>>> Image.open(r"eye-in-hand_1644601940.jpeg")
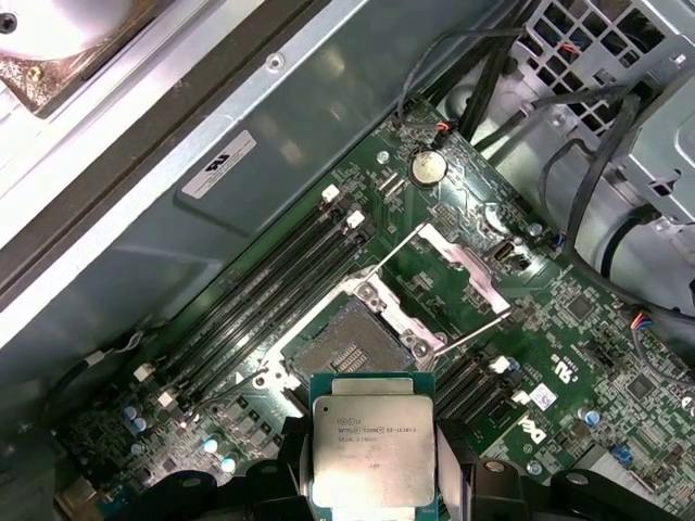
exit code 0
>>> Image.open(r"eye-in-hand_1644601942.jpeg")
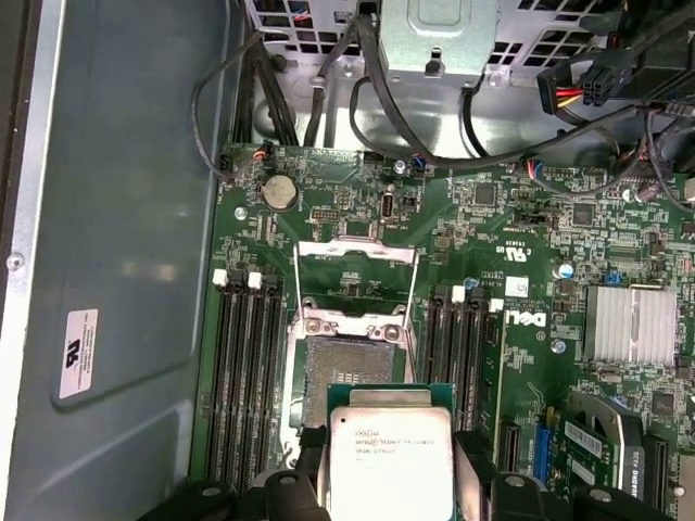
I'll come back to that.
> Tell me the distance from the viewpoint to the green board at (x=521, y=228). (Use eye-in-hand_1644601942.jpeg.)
~25.5 centimeters
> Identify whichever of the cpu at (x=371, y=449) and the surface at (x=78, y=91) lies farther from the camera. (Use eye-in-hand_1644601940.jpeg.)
the surface at (x=78, y=91)
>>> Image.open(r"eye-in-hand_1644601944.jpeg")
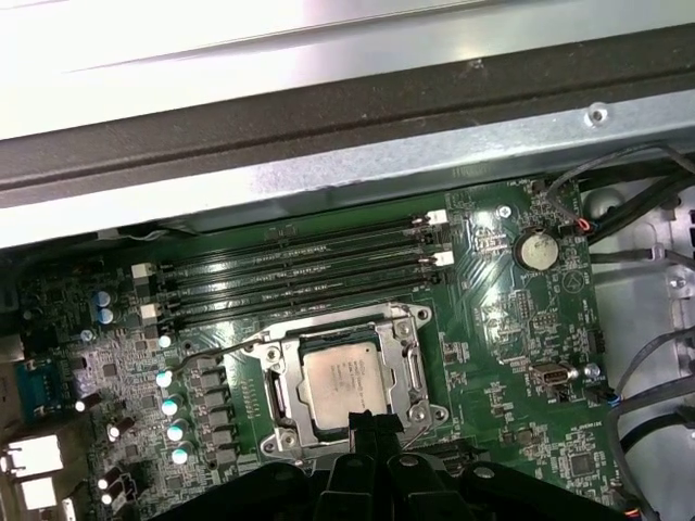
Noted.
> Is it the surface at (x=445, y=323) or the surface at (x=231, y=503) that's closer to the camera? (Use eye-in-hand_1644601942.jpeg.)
the surface at (x=231, y=503)
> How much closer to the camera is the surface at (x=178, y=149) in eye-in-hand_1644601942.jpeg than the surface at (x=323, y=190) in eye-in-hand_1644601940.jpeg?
4.4 centimeters
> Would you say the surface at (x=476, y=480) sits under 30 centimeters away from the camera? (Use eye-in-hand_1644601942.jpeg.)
yes
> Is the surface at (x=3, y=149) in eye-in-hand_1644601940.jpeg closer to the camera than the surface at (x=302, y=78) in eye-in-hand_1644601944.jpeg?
no
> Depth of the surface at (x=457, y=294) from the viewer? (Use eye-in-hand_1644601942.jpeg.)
~23.8 centimeters
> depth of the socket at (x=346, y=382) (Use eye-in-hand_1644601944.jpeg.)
~22.4 centimeters
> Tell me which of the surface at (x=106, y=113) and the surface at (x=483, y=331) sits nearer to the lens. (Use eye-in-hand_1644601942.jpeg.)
the surface at (x=106, y=113)
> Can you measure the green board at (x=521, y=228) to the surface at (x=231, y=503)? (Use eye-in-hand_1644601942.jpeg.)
~21.9 centimeters
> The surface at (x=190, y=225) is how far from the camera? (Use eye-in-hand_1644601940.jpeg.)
~17.1 centimeters
